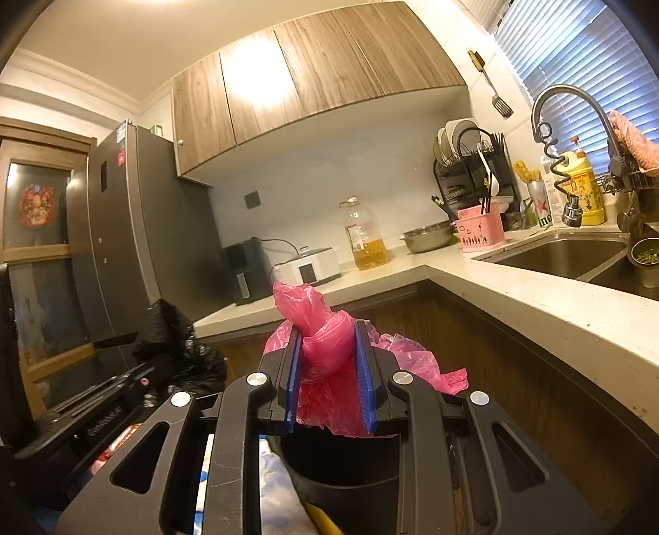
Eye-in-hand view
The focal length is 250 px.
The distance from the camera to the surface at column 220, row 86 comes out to 101.5 centimetres.
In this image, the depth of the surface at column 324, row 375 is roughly 12.2 centimetres.
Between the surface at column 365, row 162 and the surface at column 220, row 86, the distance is 92.5 centimetres.
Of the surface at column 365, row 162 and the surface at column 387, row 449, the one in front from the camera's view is the surface at column 387, row 449.
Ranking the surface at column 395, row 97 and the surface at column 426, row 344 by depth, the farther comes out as the surface at column 395, row 97.
